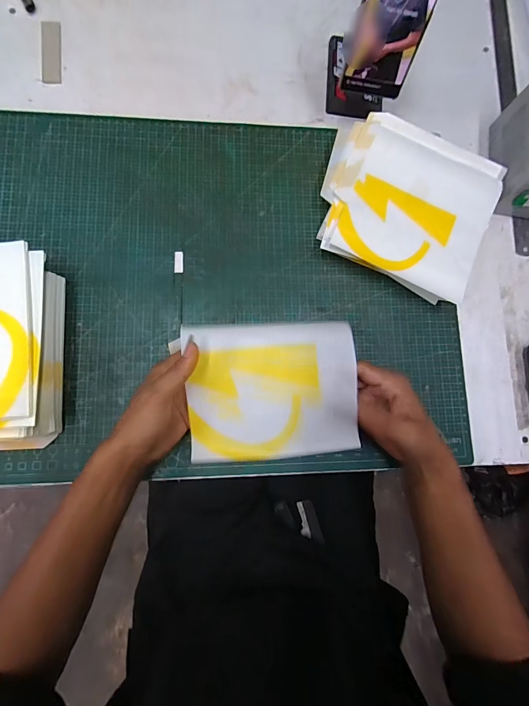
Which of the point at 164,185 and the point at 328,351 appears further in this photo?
the point at 164,185

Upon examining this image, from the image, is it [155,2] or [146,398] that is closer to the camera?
[146,398]

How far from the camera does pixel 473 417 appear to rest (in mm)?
424

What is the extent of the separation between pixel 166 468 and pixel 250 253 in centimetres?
28.1

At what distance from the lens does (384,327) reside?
0.431m

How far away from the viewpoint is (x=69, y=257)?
1.329 ft

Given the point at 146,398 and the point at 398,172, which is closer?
the point at 146,398

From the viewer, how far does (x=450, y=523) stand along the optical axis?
1.118 feet

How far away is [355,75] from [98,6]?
371 millimetres

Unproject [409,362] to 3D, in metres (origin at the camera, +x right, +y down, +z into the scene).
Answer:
(0.186, 0.012, 0.428)

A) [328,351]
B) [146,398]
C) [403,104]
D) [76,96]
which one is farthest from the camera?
[403,104]

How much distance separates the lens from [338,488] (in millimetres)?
500

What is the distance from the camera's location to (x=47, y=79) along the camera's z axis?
43.2 cm

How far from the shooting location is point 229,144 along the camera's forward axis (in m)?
0.447

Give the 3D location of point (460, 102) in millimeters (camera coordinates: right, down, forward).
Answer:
(297, -380, 505)

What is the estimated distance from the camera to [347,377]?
1.117 ft

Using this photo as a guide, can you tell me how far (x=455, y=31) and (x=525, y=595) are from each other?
157.7cm

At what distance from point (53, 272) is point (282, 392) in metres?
0.301

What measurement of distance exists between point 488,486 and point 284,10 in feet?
4.542

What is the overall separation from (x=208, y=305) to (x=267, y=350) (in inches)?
4.60

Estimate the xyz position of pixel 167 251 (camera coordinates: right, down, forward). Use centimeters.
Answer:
(-12.2, -12.8, 41.9)

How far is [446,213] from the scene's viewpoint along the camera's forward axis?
1.398ft

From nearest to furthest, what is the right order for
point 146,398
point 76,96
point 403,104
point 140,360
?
1. point 146,398
2. point 140,360
3. point 76,96
4. point 403,104
